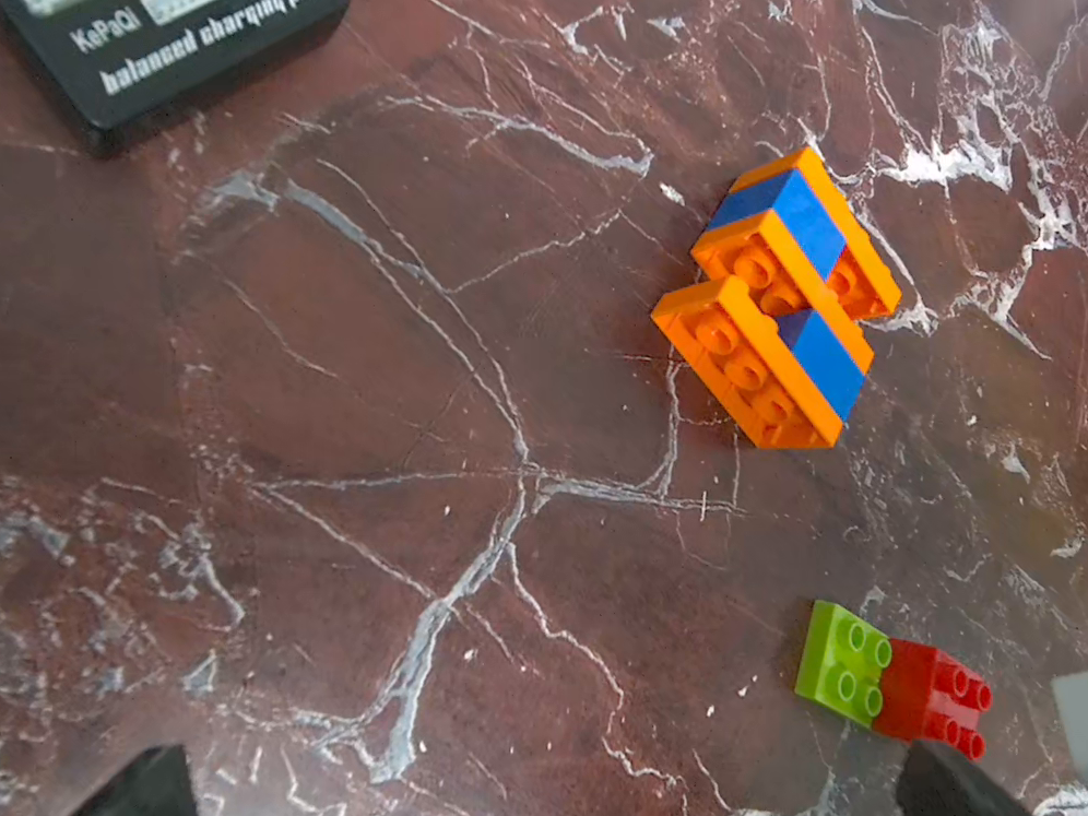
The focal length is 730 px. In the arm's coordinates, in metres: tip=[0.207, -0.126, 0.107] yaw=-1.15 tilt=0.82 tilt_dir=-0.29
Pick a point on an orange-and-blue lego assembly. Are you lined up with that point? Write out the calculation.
Orange-and-blue lego assembly: at (759, 328)
Spot straight below the gripper: (310, 632)
Gap right in the image ≈ 0.122 m
Gap up in the image ≈ 0.074 m
Image right, in the arm's axes = (cos(yaw), sin(yaw)) = (cos(-1.15), sin(-1.15)) = (0.408, -0.913)
Image up, in the arm's axes = (-sin(yaw), cos(yaw)) = (0.913, 0.408)
Move = gap right × image right + gap up × image up = 0.122 × (0.408, -0.913) + 0.074 × (0.913, 0.408) = (0.117, -0.081) m
Target = tip + move = (0.207, -0.126) + (0.117, -0.081) = (0.324, -0.207) m
Length of the move = √(0.117² + (-0.081)²) = 0.142 m
Lined up (within 0.02 m)? 0.142 ≥ 0.02, so no
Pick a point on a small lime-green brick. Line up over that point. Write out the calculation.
Small lime-green brick: at (847, 651)
Spot straight below the gripper: (310, 632)
Gap right in the image ≈ 0.185 m
Gap up in the image ≈ -0.027 m
Image right, in the arm's axes = (cos(yaw), sin(yaw)) = (cos(-1.15), sin(-1.15)) = (0.408, -0.913)
Image up, in the arm's axes = (-sin(yaw), cos(yaw)) = (0.913, 0.408)
Move = gap right × image right + gap up × image up = 0.185 × (0.408, -0.913) + (-0.027) × (0.913, 0.408) = (0.051, -0.180) m
Target = tip + move = (0.207, -0.126) + (0.051, -0.180) = (0.258, -0.306) m
Length of the move = √(0.051² + (-0.180)²) = 0.187 m
Lined up before the move (within 0.02 m)? 0.187 ≥ 0.02, so no
